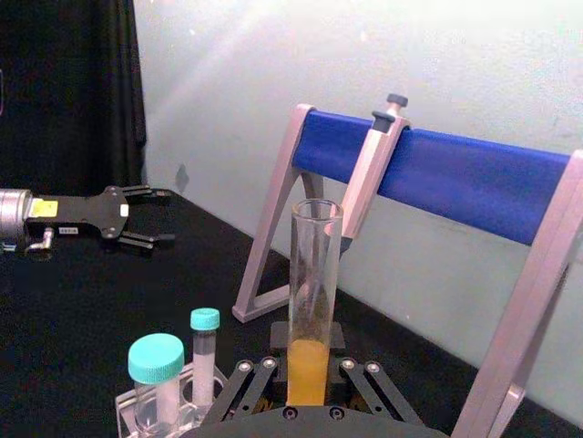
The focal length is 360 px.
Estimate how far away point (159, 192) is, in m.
0.46
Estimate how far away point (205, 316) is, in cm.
26.6
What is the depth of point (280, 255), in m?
0.66
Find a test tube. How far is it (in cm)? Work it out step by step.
Location: (157, 355)
Edge pixels: (135, 385), (178, 385)
Size in pixels = 178 - 135 = 43 px
Physical size ≈ 2.7 cm
Depth = focal length * physical size / size in pixels = 360 * 2.7 / 43 = 22.6 cm
